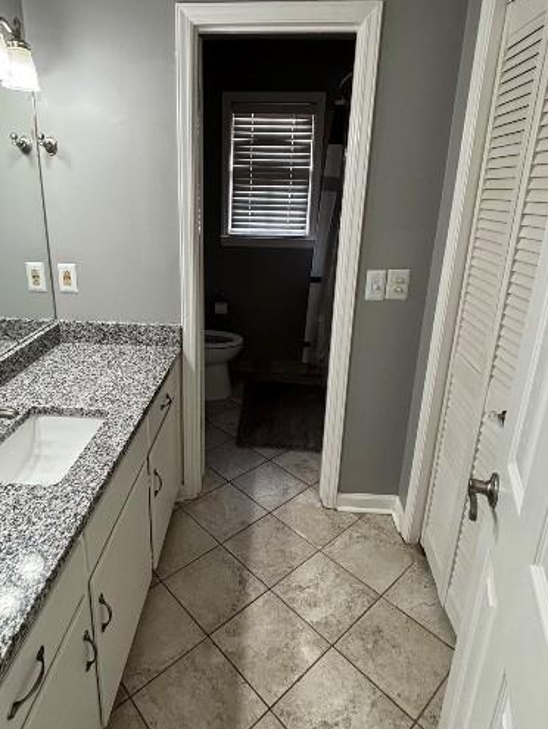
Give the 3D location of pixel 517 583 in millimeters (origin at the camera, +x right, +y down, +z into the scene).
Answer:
(369, 331, 748)

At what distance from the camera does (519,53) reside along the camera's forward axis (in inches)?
49.0

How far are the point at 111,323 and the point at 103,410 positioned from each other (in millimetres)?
604

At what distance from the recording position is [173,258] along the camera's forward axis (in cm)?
174

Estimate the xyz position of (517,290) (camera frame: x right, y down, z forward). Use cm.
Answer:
(67, -21, 126)

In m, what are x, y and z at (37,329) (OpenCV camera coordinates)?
(-0.98, -0.15, 1.71)

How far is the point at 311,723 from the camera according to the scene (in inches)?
55.1

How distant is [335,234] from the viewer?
3.23m

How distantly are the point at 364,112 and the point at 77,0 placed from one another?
1108 mm

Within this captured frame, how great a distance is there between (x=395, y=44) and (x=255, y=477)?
2031 millimetres

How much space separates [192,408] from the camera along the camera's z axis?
203cm

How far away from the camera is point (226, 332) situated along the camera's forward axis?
11.7ft

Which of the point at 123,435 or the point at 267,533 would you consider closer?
the point at 123,435

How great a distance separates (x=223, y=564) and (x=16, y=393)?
1.07 m

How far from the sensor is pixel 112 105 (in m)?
1.52

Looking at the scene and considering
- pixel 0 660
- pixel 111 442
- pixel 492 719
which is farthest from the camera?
pixel 111 442

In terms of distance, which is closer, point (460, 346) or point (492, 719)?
point (492, 719)

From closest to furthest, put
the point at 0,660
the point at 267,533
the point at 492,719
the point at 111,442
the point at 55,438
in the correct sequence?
1. the point at 0,660
2. the point at 492,719
3. the point at 111,442
4. the point at 55,438
5. the point at 267,533

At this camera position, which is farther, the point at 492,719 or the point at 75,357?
the point at 75,357

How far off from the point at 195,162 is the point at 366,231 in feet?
2.37

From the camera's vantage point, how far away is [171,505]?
1.93 metres

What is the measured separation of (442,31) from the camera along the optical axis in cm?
147

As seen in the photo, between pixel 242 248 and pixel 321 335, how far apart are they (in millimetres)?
942
